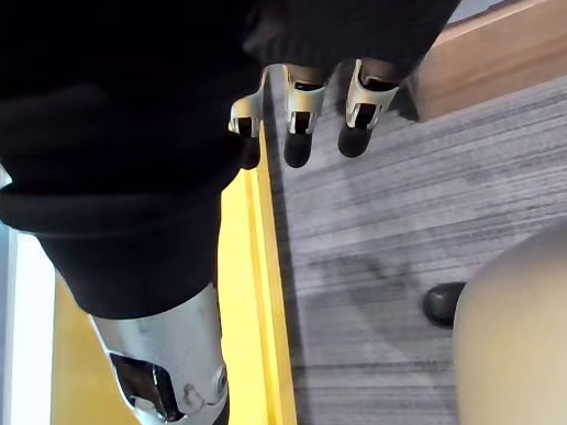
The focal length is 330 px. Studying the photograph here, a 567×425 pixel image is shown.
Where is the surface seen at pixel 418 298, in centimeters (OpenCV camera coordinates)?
(22.2, 14.3, 56.7)

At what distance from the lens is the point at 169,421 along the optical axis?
0.198ft

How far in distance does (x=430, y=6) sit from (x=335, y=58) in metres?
0.02

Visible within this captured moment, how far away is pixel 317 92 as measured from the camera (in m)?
0.13

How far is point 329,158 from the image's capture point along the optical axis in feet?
2.26

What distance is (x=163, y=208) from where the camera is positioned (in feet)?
0.15

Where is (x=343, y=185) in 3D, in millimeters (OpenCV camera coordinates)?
(114, -52, 663)

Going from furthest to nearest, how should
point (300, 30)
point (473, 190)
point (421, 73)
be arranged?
1. point (473, 190)
2. point (421, 73)
3. point (300, 30)

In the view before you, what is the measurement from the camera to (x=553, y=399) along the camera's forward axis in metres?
0.10

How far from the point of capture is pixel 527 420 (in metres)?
0.10

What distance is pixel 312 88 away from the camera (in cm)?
12.5

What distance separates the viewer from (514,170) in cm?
55.7

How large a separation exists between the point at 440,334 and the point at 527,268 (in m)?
0.49

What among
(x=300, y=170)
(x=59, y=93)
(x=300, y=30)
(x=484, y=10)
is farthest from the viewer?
(x=300, y=170)

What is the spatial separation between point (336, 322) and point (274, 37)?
600mm

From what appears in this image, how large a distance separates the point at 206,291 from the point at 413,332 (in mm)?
578

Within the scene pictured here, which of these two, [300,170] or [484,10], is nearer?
[484,10]

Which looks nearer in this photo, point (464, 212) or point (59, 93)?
point (59, 93)

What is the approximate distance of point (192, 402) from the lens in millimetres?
62

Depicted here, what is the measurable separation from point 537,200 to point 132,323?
24.83 inches

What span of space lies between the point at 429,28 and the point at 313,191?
2.005ft

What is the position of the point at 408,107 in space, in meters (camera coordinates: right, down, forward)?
(0.223, -0.190, 0.644)

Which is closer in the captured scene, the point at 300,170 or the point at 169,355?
the point at 169,355
